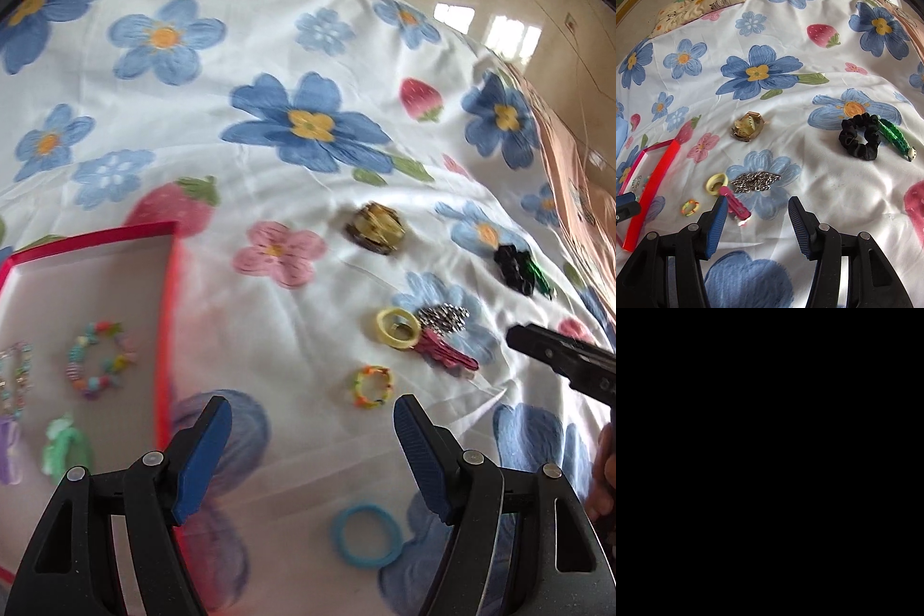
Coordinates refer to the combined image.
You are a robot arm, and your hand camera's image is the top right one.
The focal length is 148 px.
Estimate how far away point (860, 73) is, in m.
0.28
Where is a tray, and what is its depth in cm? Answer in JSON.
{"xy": [658, 178], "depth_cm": 25.9}
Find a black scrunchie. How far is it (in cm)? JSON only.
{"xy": [859, 138], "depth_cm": 15.8}
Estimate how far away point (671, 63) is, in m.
0.40
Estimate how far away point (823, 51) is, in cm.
34.7
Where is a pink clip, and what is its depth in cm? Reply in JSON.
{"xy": [736, 205], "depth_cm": 16.5}
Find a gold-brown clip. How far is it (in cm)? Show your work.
Pixel: (748, 129)
Endpoints: (733, 136), (762, 118)
Apparent size = sqrt((762 - 733)^2 + (136 - 118)^2) = 34 px
Physical size: about 6.0 cm
Distance = focal length * physical size / apparent size = 148 * 6.0 / 34 = 26.1 cm
